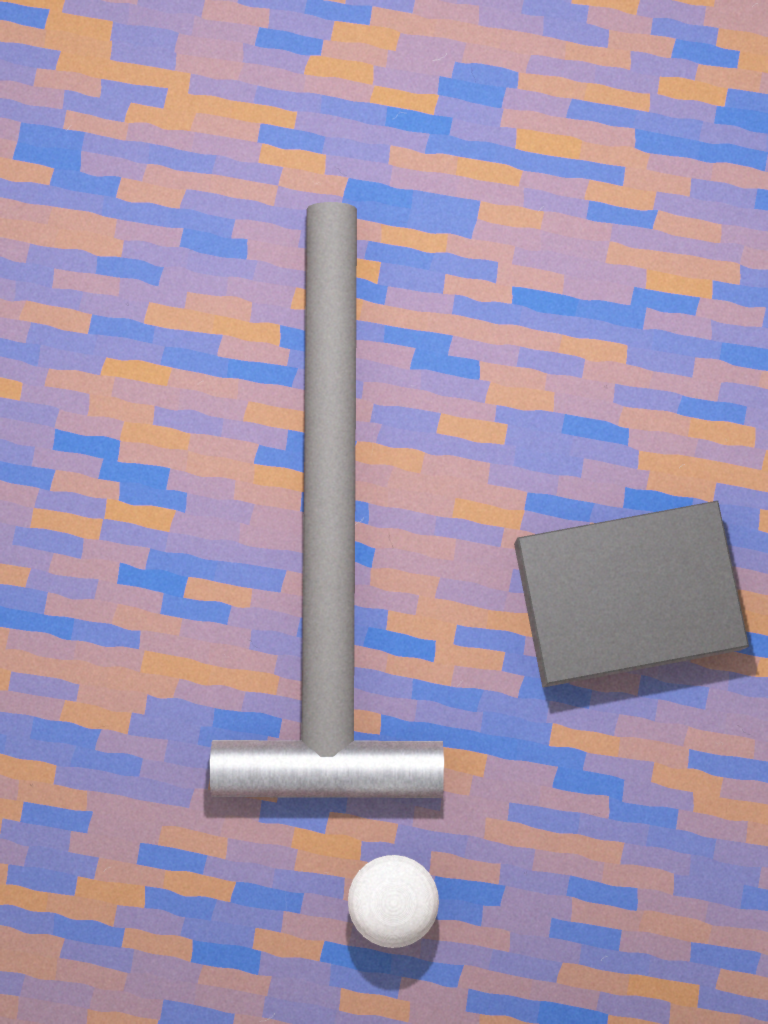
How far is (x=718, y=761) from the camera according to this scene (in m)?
1.020

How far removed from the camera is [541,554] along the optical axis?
1.007m

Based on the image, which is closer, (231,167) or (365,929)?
(365,929)

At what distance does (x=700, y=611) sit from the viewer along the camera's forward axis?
3.291 ft

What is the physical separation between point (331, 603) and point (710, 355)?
0.746 ft

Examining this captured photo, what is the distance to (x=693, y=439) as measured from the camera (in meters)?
1.042

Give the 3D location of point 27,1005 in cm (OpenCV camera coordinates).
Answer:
(-17.0, 23.5, 100.3)

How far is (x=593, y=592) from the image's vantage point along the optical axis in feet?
3.295

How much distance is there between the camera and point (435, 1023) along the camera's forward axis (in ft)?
3.287

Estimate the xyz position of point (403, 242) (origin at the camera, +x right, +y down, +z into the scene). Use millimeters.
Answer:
(10, -135, 1056)

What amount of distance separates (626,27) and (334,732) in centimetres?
38.8

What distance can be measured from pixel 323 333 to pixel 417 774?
217 mm

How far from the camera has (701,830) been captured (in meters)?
1.015

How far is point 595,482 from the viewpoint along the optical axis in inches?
40.90

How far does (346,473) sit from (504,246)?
0.144m

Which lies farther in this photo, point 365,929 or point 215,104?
point 215,104
